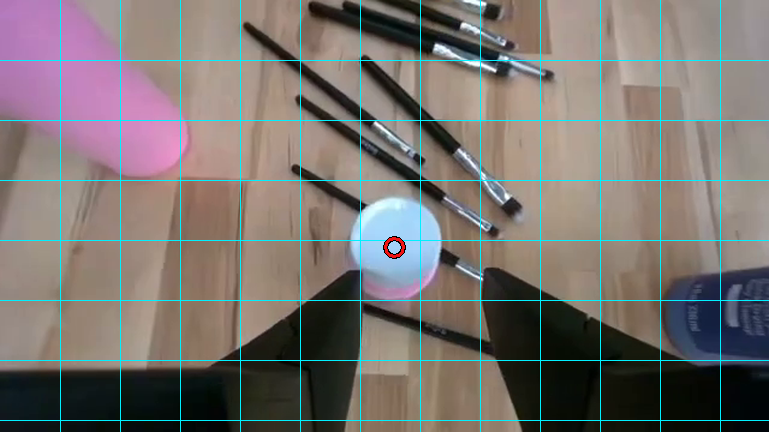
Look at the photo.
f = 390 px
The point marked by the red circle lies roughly 3.1 cm from the fingertips.
